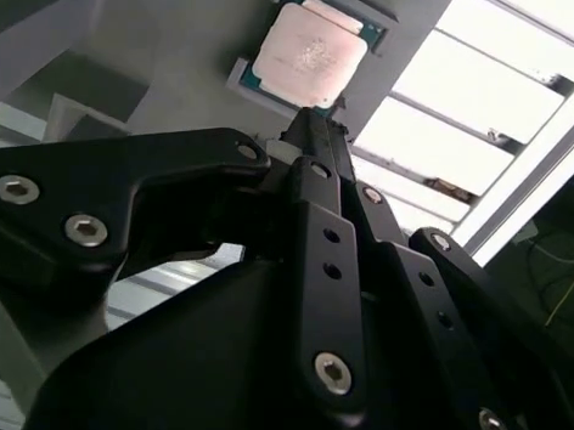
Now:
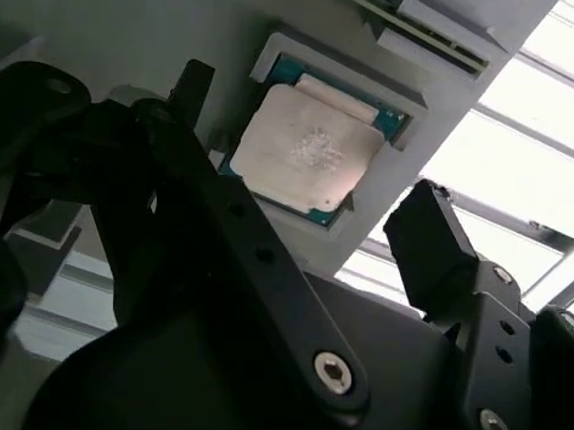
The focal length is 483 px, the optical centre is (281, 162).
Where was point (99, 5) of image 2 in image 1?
out of view
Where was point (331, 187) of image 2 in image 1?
[328, 87]
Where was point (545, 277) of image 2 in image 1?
[498, 180]
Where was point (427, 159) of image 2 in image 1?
[402, 68]
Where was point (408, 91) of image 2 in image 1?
[383, 8]
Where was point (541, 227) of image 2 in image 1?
[497, 136]
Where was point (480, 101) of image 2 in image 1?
[442, 24]
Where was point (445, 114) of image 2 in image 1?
[413, 29]
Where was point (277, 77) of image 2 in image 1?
out of view
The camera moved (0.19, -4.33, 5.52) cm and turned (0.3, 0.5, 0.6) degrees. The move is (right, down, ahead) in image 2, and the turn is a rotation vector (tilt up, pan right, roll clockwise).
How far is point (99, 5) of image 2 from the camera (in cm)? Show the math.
Same point in image 1: out of view, so can't triangulate
Estimated depth ≈ 15.5 cm
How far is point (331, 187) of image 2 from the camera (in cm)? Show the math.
Same point in image 1: (328, 87)
Lens distortion: small
With the camera's turn undone = (328, 87) rotated by (-0.3, -0.5, -0.6) degrees = (323, 89)
Shift in y = 89 - 187 = -98 px
Pixels from centre = 89 - 162 = -73 px
Depth = (focal length · move down - pixels from centre · move ahead) / shift = (483 · (-4.33) - (-73) · 5.52) / (-98) = (-2091.39 - (-402.96)) / (-98) = -1688.43 / (-98) = 17.2 cm
